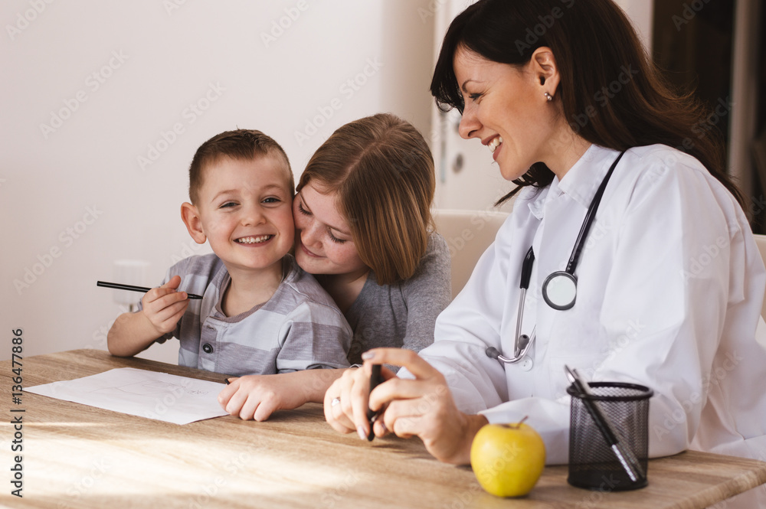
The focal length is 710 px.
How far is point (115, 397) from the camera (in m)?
1.28
